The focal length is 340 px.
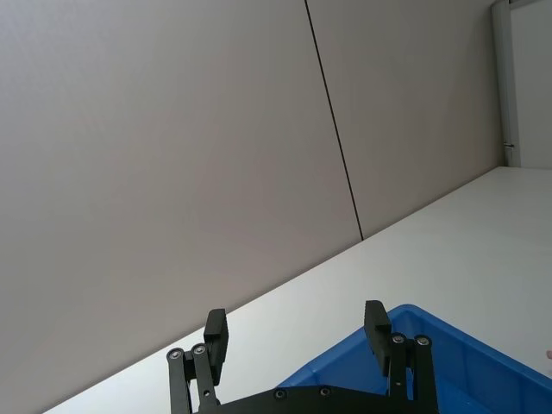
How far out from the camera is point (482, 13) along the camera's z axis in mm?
695

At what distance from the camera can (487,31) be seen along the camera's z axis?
2.327ft

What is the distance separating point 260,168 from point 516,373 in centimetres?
39.5

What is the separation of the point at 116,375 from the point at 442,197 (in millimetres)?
680

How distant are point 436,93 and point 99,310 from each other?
2.310ft

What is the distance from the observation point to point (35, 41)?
15.36 inches

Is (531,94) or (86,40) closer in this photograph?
(86,40)

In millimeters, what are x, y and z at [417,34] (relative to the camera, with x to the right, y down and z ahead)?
(262, -314, 633)

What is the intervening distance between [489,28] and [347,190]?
1.577 feet

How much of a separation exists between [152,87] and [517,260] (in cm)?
55.7

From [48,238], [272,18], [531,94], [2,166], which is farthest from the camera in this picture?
[531,94]

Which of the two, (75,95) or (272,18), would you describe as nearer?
(75,95)

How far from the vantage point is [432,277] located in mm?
490

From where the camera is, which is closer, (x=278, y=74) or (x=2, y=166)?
(x=2, y=166)

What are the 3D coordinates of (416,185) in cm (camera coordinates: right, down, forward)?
(28.3, -3.3, 69.3)

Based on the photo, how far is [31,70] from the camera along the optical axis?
1.285 ft

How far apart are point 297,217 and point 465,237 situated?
281 mm

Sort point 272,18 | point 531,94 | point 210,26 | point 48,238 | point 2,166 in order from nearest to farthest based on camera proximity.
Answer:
point 2,166
point 48,238
point 210,26
point 272,18
point 531,94

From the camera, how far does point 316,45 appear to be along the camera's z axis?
1.806 feet

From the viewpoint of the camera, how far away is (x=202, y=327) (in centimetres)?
52.7

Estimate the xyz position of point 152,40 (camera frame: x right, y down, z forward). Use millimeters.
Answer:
(-165, -213, 444)

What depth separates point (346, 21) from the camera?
1.858 ft

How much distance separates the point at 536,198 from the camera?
2.011 ft
